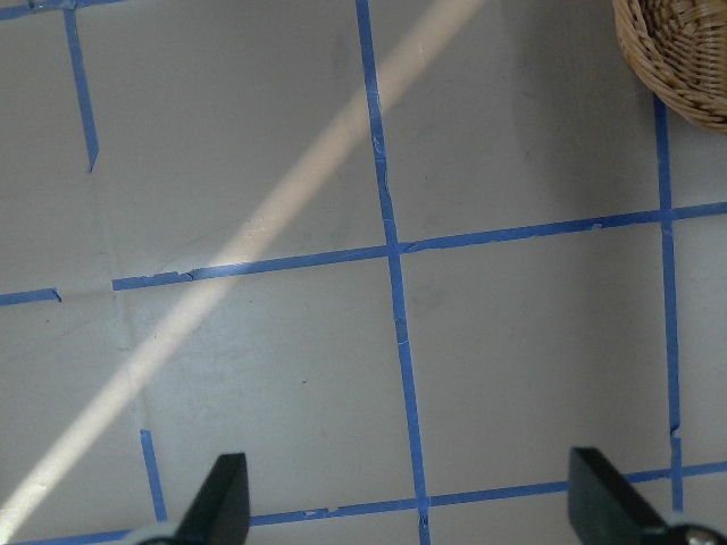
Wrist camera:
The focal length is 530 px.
depth of the surface at <631, 461>
Give it in mm.
483 millimeters.
I'd like the distance from the camera to the surface at <6, 221>. Give it in mm.
459 millimeters.
What is the distance between the camera and the surface at <670, 519>? Give it in mm.
490 millimeters.
Please compute the straight-line distance between the surface at <6, 221> and the surface at <479, 357>. Give it in mm.
432 millimeters.
Tell me the distance from the viewpoint to the surface at <183, 224>. Give it in mm.
456 millimeters.
Find the distance between the surface at <563, 262> and the surface at <403, 239>. Give it in mm.
140 millimeters.
The surface at <403, 239> — depth? Give it in mm.
455 millimeters.
What's the distance between the surface at <631, 461> and the surface at <670, 519>? Give it in mm.
72 millimeters.
